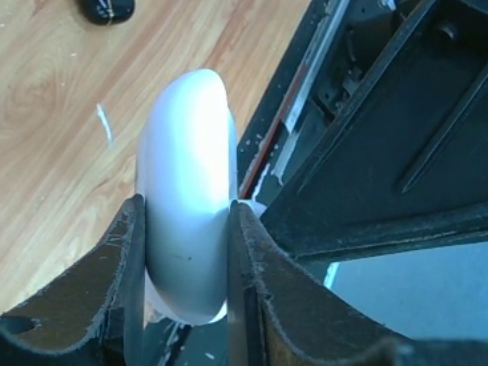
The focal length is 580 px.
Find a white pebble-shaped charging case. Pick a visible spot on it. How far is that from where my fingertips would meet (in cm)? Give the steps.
Where the fingertips would meet: at (189, 211), depth ≈ 14.9 cm
White pebble-shaped charging case: at (186, 152), depth ≈ 13.8 cm
Forward = object depth − fingertip depth = 13.8 − 14.9 = -1.1 cm
Right of the fingertips ≈ -0.1 cm
Down from the fingertips ≈ -1.5 cm
Total distance = √(forward² + right² + down²) = √((-1.1)² + (-0.1)² + (-1.5)²) = 1.9 cm
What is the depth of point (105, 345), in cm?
7.1
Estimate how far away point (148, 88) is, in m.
0.457
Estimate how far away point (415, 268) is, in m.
0.656
